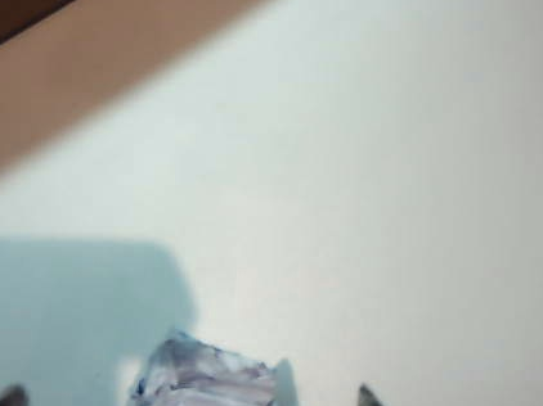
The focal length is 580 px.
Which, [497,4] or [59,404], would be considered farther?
[497,4]

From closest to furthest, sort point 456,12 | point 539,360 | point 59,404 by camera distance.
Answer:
point 59,404 < point 539,360 < point 456,12

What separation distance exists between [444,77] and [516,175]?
1.39 inches

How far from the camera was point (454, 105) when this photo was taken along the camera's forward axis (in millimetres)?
174

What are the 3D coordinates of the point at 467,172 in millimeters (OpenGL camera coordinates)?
(56, 9, -170)

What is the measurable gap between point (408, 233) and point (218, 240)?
0.05 meters

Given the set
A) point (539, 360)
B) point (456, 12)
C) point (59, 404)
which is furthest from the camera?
point (456, 12)

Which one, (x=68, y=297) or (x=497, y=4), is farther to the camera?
(x=497, y=4)

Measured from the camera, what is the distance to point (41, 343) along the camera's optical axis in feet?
0.46

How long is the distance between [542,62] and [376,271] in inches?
3.40

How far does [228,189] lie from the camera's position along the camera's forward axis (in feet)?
0.51

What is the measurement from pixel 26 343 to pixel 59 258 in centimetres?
2.1

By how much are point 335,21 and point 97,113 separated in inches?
2.96

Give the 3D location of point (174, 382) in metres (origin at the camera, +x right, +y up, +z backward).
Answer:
(-0.022, -0.041, -0.136)

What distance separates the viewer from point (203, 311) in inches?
5.82

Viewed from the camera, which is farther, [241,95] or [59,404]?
[241,95]

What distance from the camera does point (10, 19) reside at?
0.485ft

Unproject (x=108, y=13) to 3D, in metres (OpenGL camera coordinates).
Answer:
(-0.046, 0.054, -0.161)

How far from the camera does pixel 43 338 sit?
14.0 centimetres

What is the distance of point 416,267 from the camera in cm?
16.0

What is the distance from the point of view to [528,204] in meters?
0.17

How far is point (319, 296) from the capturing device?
0.15 metres
